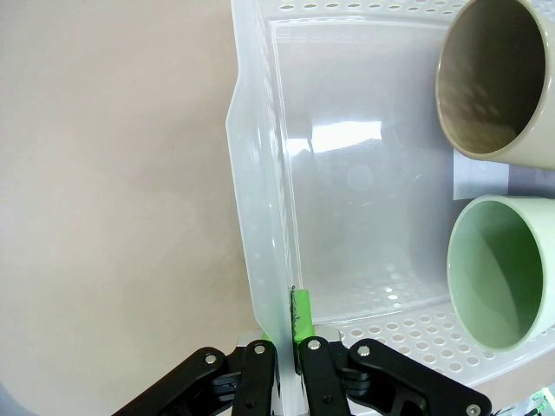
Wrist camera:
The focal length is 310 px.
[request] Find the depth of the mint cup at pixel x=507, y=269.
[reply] 6.8 in
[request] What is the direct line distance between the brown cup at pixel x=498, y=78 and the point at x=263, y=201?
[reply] 6.6 in
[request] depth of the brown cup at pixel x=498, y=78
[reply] 5.8 in
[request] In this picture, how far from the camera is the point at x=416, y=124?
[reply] 7.2 in
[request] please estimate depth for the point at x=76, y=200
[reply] 8.0 in
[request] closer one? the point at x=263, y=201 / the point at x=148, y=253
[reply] the point at x=263, y=201
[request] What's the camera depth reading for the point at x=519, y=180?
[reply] 7.3 in
